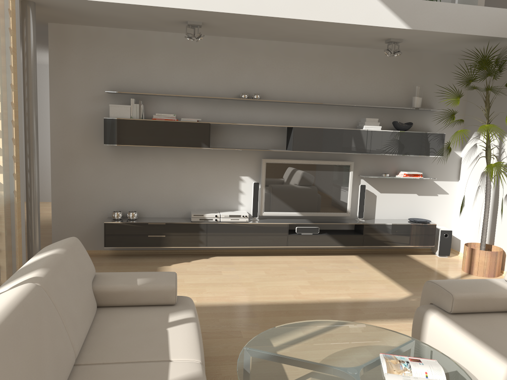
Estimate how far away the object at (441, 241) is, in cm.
601.4
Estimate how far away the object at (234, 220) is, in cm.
551.0
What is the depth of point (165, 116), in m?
5.167
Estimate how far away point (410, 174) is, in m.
5.856
